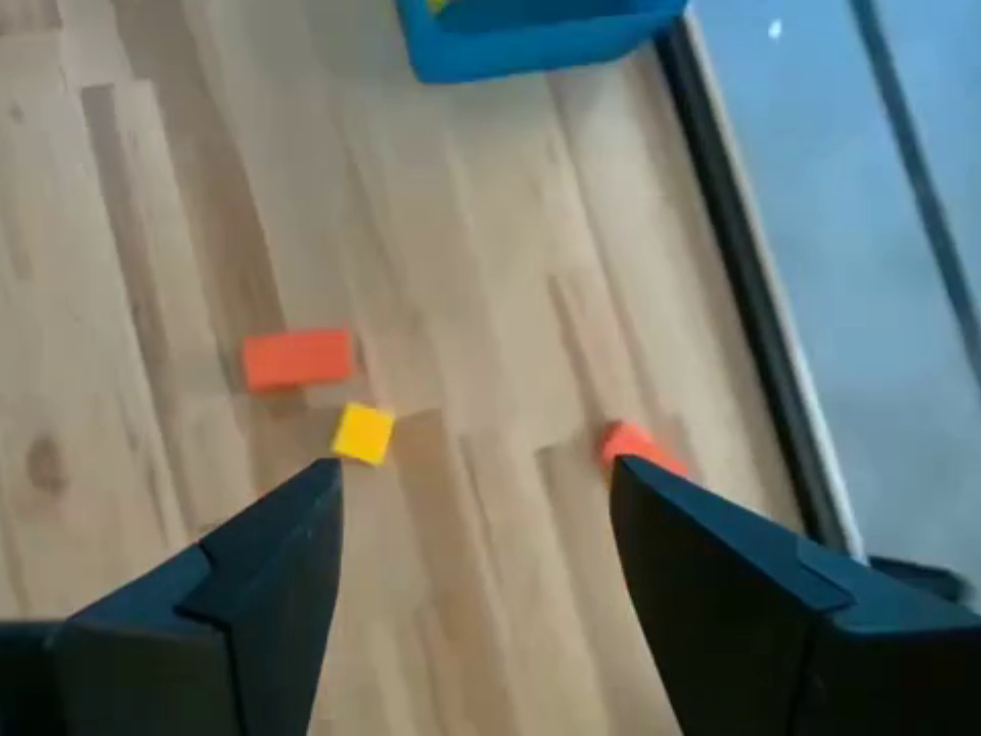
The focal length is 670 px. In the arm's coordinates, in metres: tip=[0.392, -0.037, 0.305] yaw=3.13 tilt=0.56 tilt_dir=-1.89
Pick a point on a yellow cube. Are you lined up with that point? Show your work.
Yellow cube: pixel (364, 432)
Spot straight below the gripper: (346, 481)
Offset right in the picture ≈ 0.009 m
Offset up in the picture ≈ 0.028 m
Picture right, in the arm's axes = (cos(yaw), sin(yaw)) = (cos(3.13), sin(3.13)) = (-1.000, 0.012)
Picture up, in the arm's axes = (-sin(yaw), cos(yaw)) = (-0.012, -1.000)
Move = offset right · picture right + offset up · picture up = 0.009 · (-1.000, 0.012) + 0.028 · (-0.012, -1.000) = (-0.009, -0.028) m
Target = tip + move = (0.392, -0.037) + (-0.009, -0.028) = (0.383, -0.065) m
Distance to move = √((-0.009)² + (-0.028)²) = 0.029 m
Lined up (within 0.02 m)? 0.029 ≥ 0.02, so no
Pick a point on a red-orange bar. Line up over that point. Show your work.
Red-orange bar: pixel (299, 358)
Spot straight below the gripper: (346, 481)
Offset right in the picture ≈ -0.031 m
Offset up in the picture ≈ 0.071 m
Picture right, in the arm's axes = (cos(yaw), sin(yaw)) = (cos(3.13), sin(3.13)) = (-1.000, 0.012)
Picture up, in the arm's axes = (-sin(yaw), cos(yaw)) = (-0.012, -1.000)
Move = offset right · picture right + offset up · picture up = -0.031 · (-1.000, 0.012) + 0.071 · (-0.012, -1.000) = (0.030, -0.071) m
Target = tip + move = (0.392, -0.037) + (0.030, -0.071) = (0.422, -0.108) m
Distance to move = √(0.030² + (-0.071)²) = 0.077 m
Lined up to begin with (within 0.02 m)? 0.077 ≥ 0.02, so no
